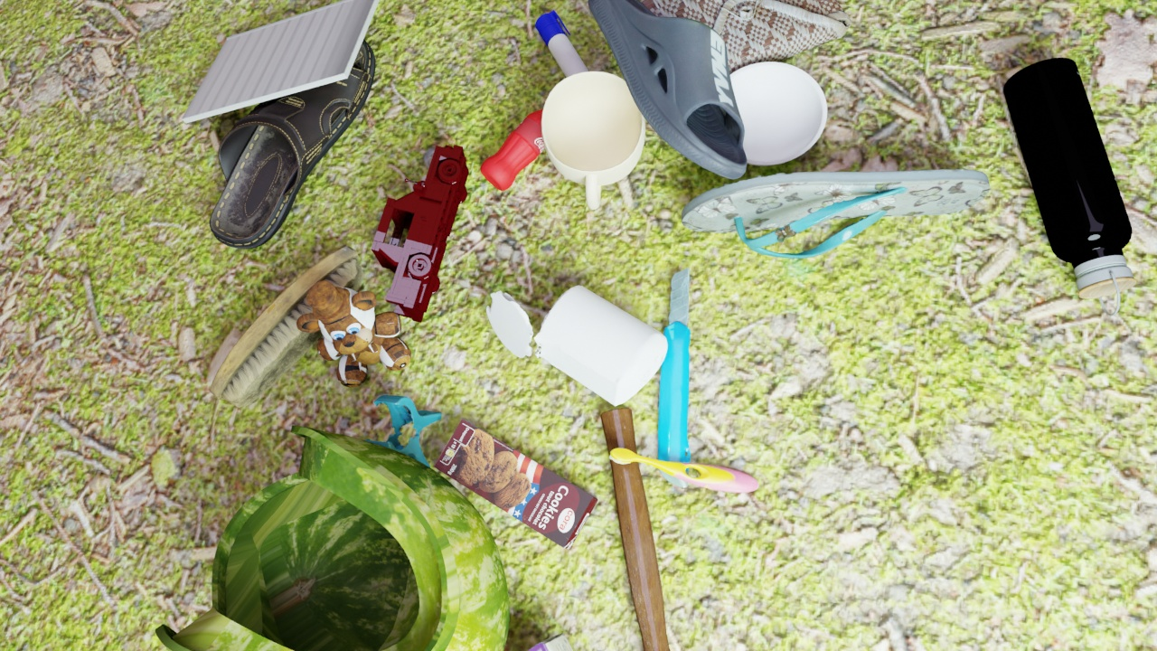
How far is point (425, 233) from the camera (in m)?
0.788
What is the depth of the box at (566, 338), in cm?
75.5
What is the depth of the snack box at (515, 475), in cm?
75.0
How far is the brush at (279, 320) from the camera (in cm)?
82.0
